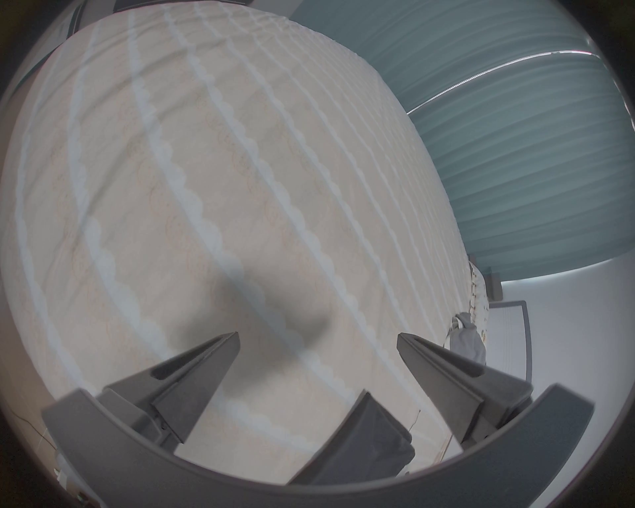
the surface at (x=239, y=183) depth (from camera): 13.7 centimeters.
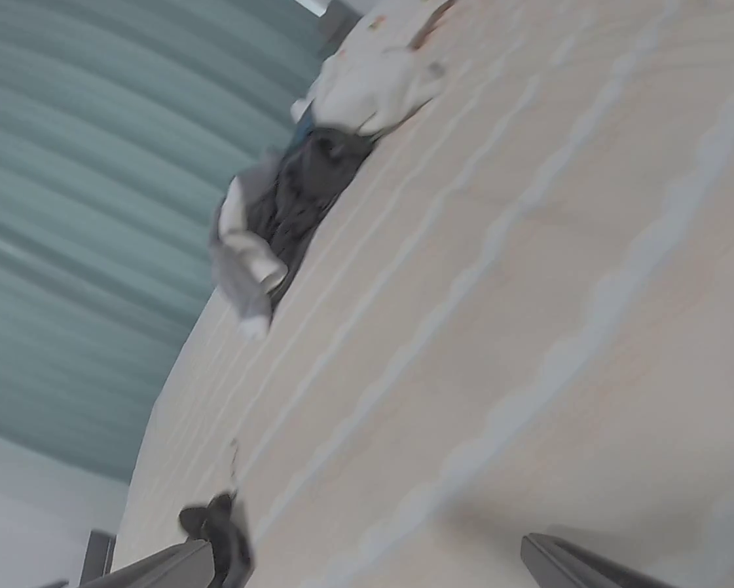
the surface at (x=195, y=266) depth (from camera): 166.6 centimeters.
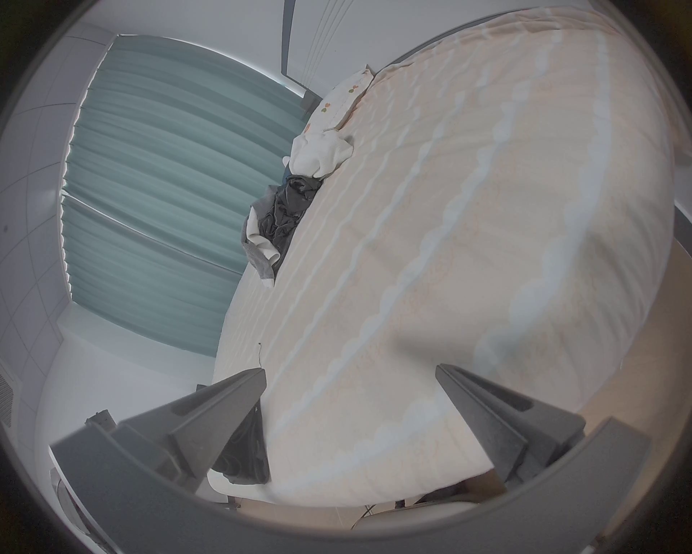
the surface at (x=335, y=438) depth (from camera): 13.2 centimeters.
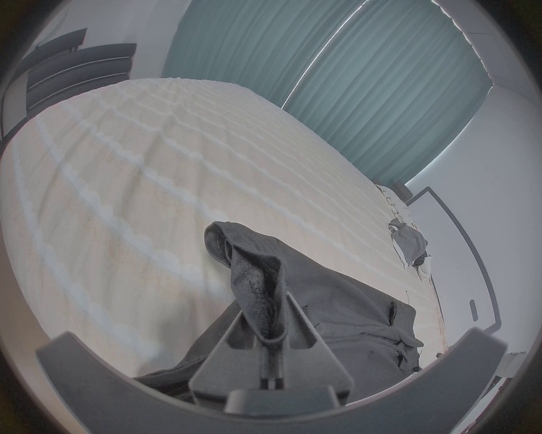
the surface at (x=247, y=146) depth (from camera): 31.6 centimeters.
